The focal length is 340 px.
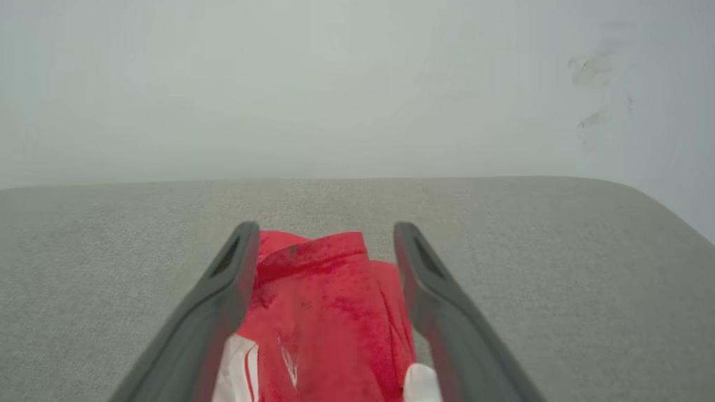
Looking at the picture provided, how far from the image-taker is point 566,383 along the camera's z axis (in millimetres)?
222

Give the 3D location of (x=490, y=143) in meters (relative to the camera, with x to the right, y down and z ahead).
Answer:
(0.229, -0.100, 0.616)

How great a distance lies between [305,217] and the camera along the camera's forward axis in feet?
1.247

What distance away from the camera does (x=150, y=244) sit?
1.107ft

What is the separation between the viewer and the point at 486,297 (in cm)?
28.0

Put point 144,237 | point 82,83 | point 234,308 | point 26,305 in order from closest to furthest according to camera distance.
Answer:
point 234,308 < point 26,305 < point 144,237 < point 82,83

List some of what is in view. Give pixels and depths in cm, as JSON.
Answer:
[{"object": "garment", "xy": [325, 326], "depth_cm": 20.2}]

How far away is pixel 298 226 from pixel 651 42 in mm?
591

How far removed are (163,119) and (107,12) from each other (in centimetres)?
18.6

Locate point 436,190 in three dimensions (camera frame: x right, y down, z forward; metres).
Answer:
(0.097, -0.013, 0.436)

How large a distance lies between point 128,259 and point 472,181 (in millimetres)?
412

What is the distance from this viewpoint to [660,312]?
271mm

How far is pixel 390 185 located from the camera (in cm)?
44.9

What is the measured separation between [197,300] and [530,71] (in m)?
0.613

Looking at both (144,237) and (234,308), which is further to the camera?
(144,237)

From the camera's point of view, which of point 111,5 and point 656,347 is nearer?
point 656,347

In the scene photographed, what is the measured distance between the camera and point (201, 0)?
20.02 inches

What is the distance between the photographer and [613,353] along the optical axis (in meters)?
0.240
